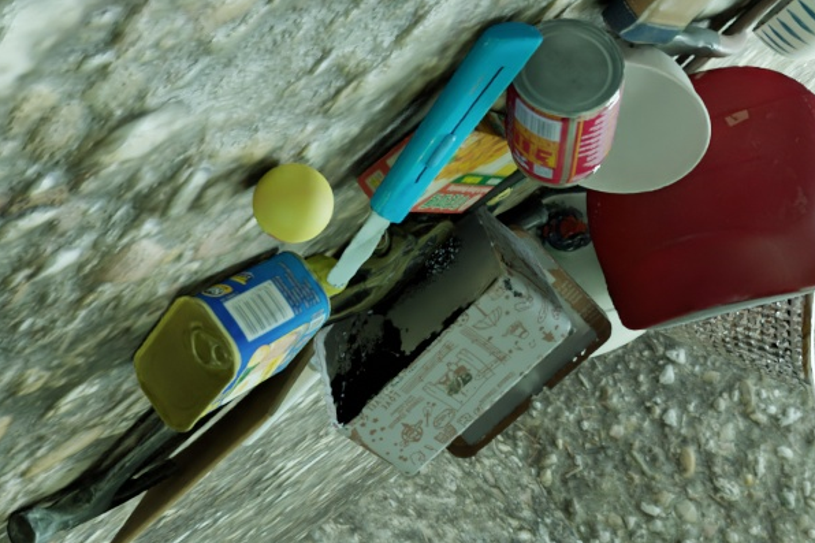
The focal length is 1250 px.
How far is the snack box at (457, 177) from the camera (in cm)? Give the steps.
Opposite edges: (362, 191), (509, 149)
Actual span across the line of sight ≈ 9.8 cm
Apparent span = √((509 - 362)² + (191 - 149)²) = 153 px
Depth = focal length × actual span / apparent span = 1250 × 9.8 / 153 = 80.1 cm
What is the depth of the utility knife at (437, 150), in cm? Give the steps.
Opposite edges: (522, 23), (328, 289)
Actual span across the line of sight ≈ 18.5 cm
Apparent span = √((522 - 328)² + (289 - 23)²) = 329 px
Depth = focal length × actual span / apparent span = 1250 × 18.5 / 329 = 70.3 cm
